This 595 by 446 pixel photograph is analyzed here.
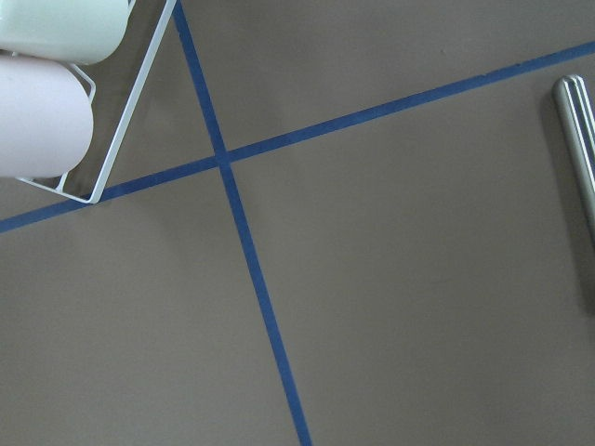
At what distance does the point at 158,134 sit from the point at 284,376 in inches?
9.08

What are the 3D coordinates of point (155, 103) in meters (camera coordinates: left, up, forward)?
(0.120, 0.103, 0.363)

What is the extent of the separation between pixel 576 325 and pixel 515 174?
0.465 feet

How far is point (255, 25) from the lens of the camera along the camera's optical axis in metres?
0.365

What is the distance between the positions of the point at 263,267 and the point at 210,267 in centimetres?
4.5

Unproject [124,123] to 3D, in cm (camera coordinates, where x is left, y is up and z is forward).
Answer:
(14.3, 8.5, 35.7)

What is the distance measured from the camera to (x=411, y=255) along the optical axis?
1.211ft

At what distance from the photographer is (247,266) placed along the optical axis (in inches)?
14.40

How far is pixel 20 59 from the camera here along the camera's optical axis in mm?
244

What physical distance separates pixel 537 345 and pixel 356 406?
165 millimetres

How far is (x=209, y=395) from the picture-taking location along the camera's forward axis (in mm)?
365

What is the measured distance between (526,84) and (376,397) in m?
0.298

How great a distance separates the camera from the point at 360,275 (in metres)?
0.368

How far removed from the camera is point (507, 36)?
0.371 metres

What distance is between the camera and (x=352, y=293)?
0.368 m

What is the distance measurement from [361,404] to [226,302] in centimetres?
14.4

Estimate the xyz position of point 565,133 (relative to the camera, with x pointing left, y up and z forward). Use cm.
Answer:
(-23.0, 7.9, 37.1)

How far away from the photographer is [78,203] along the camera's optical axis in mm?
362
